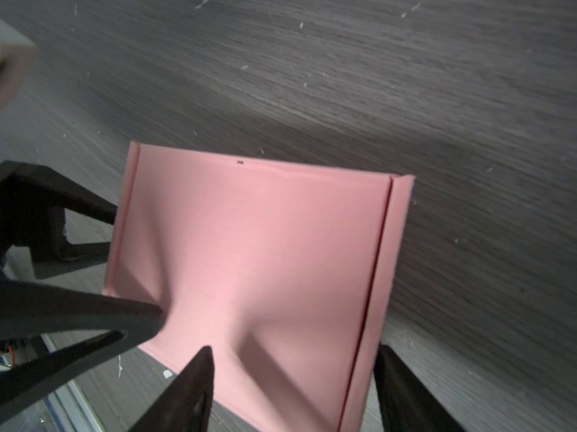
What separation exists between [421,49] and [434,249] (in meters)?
0.089

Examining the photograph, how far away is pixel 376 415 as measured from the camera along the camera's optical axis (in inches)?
4.98

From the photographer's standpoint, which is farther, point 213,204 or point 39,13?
point 39,13

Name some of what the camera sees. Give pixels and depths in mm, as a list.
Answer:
- pink lid (256, 244): 105 mm

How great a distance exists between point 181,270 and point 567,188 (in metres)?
0.167

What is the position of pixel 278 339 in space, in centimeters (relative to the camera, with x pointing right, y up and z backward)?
(-0.4, -4.6, -9.6)

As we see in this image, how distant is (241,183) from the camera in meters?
0.112

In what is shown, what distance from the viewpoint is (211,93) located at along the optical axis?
175 millimetres

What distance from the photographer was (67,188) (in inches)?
5.90

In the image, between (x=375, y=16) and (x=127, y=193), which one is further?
(x=127, y=193)

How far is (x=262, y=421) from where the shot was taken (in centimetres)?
9.7

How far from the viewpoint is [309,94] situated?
14.1cm

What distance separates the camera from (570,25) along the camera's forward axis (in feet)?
0.299

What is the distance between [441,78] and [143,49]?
0.226 m

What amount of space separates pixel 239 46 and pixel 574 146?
0.584 feet

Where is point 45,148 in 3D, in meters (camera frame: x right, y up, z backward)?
(-0.285, 0.075, -0.296)

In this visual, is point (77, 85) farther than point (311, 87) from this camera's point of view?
Yes

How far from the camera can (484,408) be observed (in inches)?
4.13
